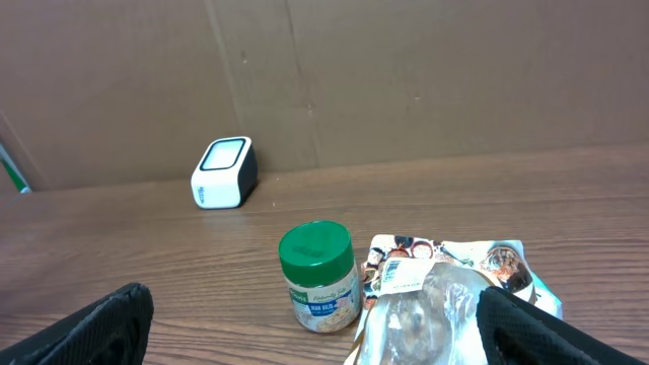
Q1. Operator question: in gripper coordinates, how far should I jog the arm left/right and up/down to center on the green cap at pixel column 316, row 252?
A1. The sideways and vertical offset from the gripper's axis to the green cap at pixel column 316, row 252 is 5 millimetres left and 100 millimetres down.

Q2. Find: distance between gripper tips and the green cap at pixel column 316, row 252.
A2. Around 186 millimetres, I'd say.

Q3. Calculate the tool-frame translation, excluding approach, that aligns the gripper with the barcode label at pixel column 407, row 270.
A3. The gripper should go 72 millimetres right and 115 millimetres down.

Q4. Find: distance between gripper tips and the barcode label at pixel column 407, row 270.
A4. Around 205 millimetres, I'd say.

